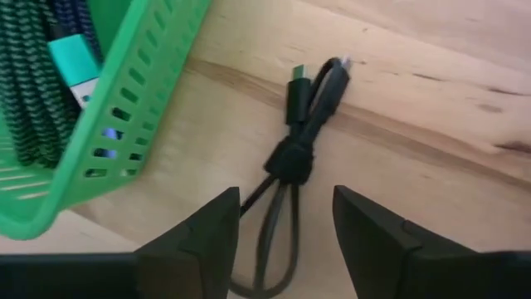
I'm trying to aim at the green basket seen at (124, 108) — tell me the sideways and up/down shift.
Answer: 5.7 centimetres to the left and 3.7 centimetres up.
